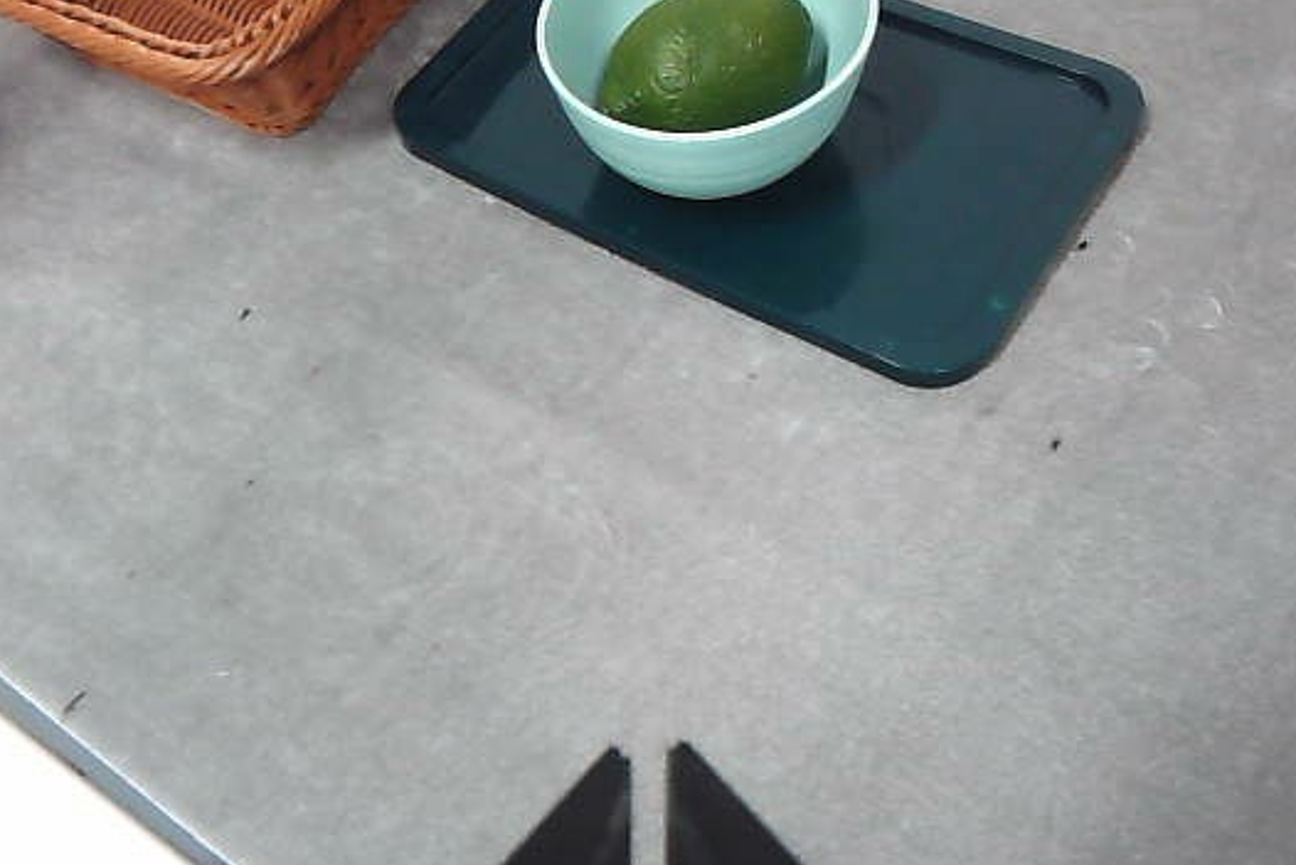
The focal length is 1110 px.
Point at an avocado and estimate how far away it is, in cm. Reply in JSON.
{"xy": [708, 50], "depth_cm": 38.8}
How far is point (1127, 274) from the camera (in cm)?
39.6
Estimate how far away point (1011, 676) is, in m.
0.33
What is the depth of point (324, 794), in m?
0.34
